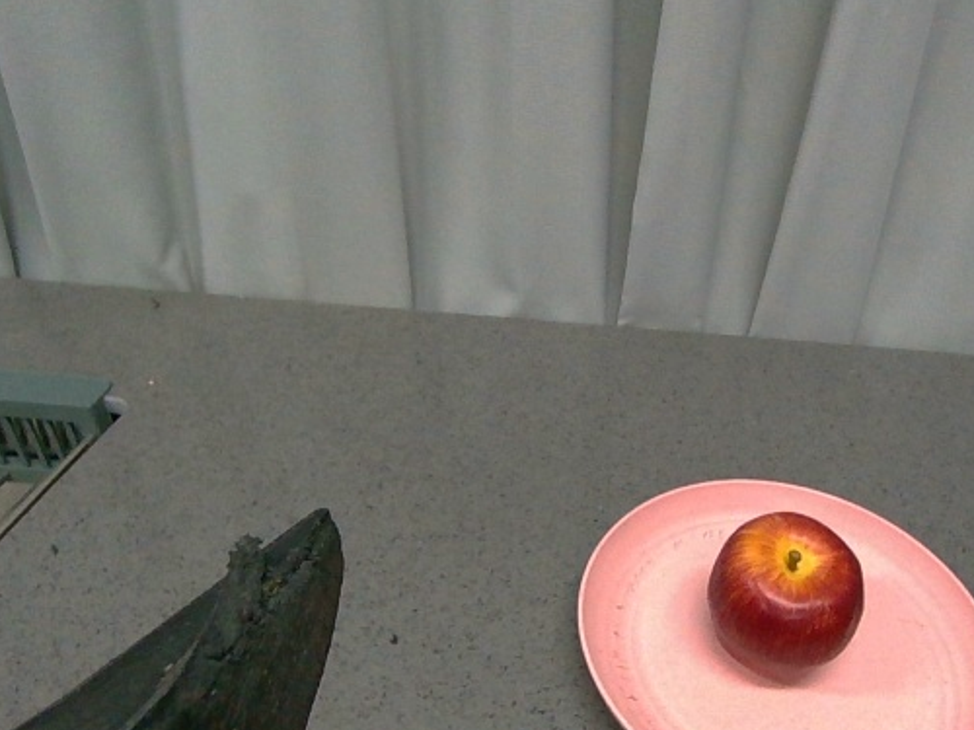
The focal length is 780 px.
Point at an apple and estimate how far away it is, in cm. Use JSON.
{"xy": [786, 579], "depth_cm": 38.6}
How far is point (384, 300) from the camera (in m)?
0.760
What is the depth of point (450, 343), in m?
0.710
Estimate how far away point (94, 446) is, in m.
0.559
